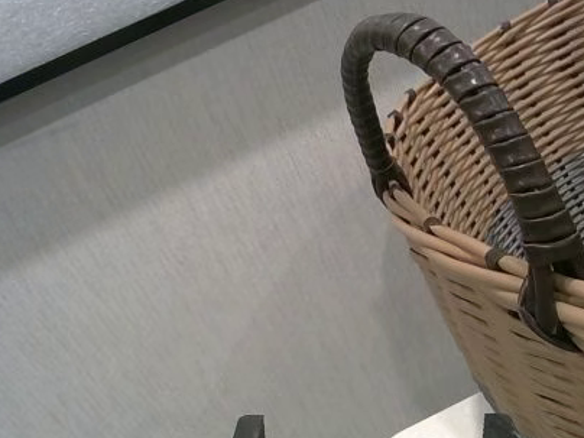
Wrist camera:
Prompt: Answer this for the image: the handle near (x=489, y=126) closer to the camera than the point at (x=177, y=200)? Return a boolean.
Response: true

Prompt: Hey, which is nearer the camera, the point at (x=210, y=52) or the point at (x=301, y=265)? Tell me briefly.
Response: Should be the point at (x=210, y=52).

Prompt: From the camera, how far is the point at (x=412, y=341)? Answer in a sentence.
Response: The point at (x=412, y=341) sits about 61.2 cm away.

